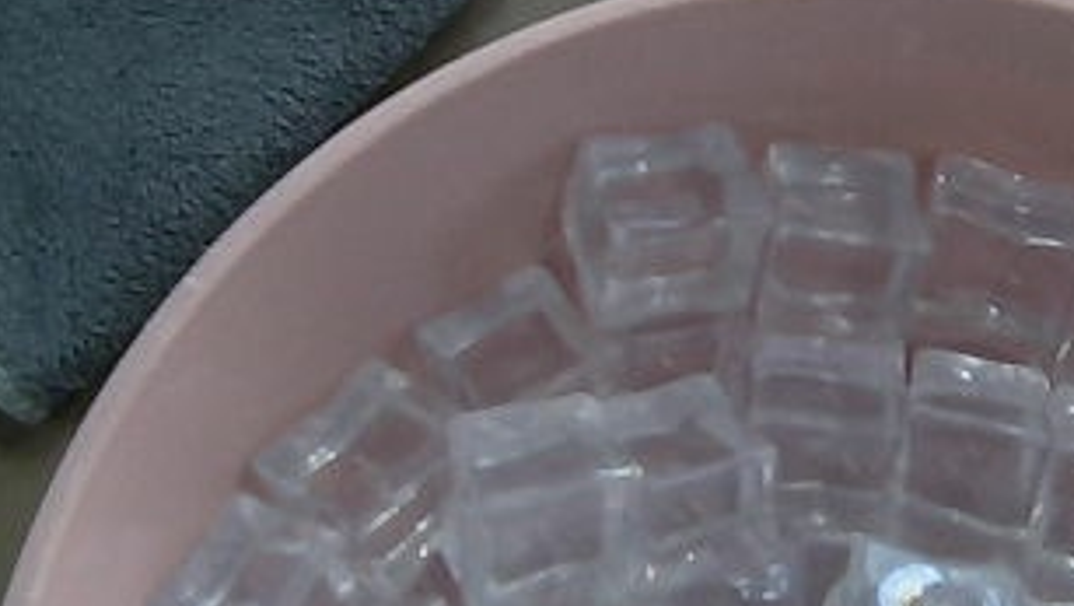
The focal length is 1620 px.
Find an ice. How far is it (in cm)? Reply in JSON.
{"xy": [666, 211], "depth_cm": 23.1}
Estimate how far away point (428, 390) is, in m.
0.23
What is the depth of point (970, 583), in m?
0.22
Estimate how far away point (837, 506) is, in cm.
23.3
